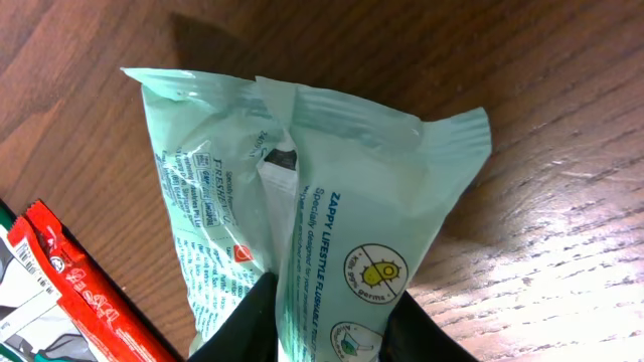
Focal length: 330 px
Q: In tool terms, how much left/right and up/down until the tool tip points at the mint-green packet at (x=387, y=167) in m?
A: Right: 0.016 meters / up: 0.043 meters.
